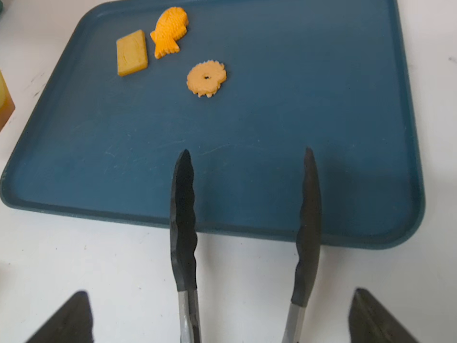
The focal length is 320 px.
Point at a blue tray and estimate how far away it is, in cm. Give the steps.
Pixel: (305, 38)
Edge pixels: (12, 154), (411, 102)
Size in the image = sqrt((411 - 12)^2 + (154 - 102)^2) = 402 px
Actual size: about 39.5 cm
Distance = focal length * actual size / size in the image = 320 * 39.5 / 402 = 31.4 cm
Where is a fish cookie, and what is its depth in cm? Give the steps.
Pixel: (209, 74)
Edge pixels: (194, 93), (217, 62)
Size in the image = sqrt((217 - 194)^2 + (93 - 62)^2) = 39 px
Actual size: about 4.0 cm
Distance = focal length * actual size / size in the image = 320 * 4.0 / 39 = 32.8 cm
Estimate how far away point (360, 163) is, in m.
0.25
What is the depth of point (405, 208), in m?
0.22
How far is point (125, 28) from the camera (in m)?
0.42
